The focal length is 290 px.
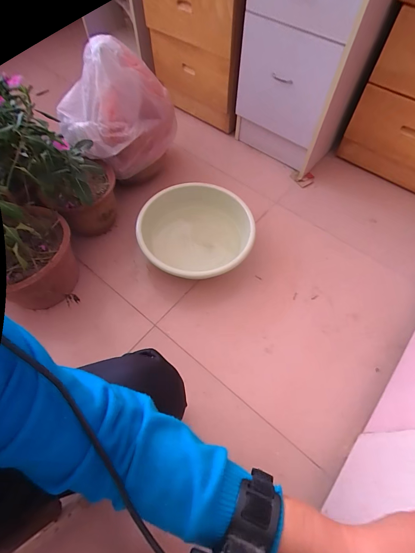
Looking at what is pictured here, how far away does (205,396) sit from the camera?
2.393ft

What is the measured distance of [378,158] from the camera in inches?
43.11

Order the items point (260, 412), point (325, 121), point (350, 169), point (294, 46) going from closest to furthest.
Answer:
point (260, 412)
point (294, 46)
point (325, 121)
point (350, 169)

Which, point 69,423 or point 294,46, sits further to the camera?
point 294,46

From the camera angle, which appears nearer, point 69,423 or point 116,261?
point 69,423

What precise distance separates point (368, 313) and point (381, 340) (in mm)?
84

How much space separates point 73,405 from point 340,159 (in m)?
1.306

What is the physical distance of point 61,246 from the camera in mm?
733

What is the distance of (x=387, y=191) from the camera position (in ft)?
3.651

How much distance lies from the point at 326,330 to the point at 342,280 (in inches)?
7.49

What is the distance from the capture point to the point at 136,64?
813mm

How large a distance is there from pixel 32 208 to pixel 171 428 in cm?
70.8

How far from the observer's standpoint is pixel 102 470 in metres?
0.244

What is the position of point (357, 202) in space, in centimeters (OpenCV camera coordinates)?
(56.9, -28.3, 110.6)

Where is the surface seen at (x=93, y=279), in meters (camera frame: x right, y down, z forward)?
(-0.342, 0.010, 0.875)

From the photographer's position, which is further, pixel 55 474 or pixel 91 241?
pixel 91 241

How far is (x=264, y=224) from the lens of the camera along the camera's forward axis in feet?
3.335

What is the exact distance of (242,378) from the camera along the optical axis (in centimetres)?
76.2

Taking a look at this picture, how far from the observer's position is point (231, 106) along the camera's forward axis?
113.5cm

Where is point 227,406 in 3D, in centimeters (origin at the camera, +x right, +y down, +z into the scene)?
(4.9, 32.1, 72.2)

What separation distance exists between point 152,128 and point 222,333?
64.4 cm

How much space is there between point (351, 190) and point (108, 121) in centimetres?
90.2

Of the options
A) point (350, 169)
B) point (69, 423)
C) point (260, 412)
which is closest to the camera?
point (69, 423)
